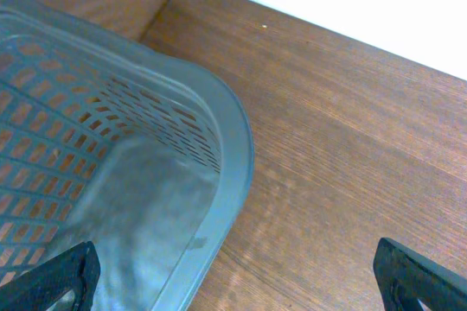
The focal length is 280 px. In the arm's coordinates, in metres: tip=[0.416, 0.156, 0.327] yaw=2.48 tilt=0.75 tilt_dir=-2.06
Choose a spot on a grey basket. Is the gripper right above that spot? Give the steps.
Grey basket: at (71, 91)
Where the gripper would land: (273, 242)
Gap right in the image: about -0.239 m
Gap up in the image: about 0.177 m
Image right, in the arm's axes = (cos(yaw), sin(yaw)) = (cos(2.48), sin(2.48)) = (-0.789, 0.614)
Image up, in the arm's axes = (-sin(yaw), cos(yaw)) = (-0.614, -0.789)
Move = gap right * image right + gap up * image up = -0.239 * (-0.789, 0.614) + 0.177 * (-0.614, -0.789) = (0.080, -0.286) m
Goal = tip + move = (0.416, 0.156) + (0.080, -0.286) = (0.496, -0.130) m
Distance to move = sqrt(0.080^2 + (-0.286)^2) = 0.297 m
Lined up (within 0.02 m)? 0.297 >= 0.02, so no
